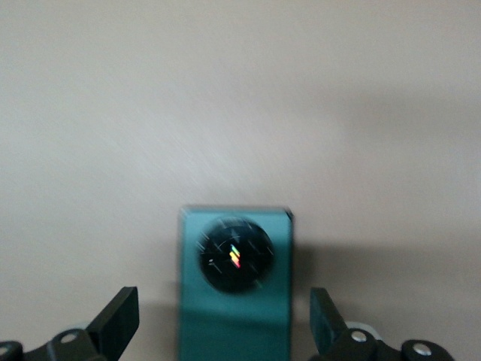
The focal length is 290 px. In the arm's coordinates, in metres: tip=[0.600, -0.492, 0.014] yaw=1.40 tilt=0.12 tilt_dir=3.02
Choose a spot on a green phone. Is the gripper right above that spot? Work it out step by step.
Green phone: pixel (234, 316)
Going straight down, the gripper lands at: (226, 286)
Error right in the picture ≈ 0.004 m
Error up in the picture ≈ -0.019 m
Picture right, in the arm's axes = (cos(yaw), sin(yaw)) = (cos(1.40), sin(1.40)) = (0.170, 0.985)
Picture up, in the arm's axes = (-sin(yaw), cos(yaw)) = (-0.985, 0.170)
Move = error right * picture right + error up * picture up = 0.004 * (0.170, 0.985) + (-0.019) * (-0.985, 0.170) = (0.019, 0.001) m
Goal = tip + move = (0.600, -0.492) + (0.019, 0.001) = (0.619, -0.491) m
Distance to move = sqrt(0.019^2 + 0.001^2) = 0.019 m
Lined up (within 0.02 m)? 0.019 < 0.02, so yes
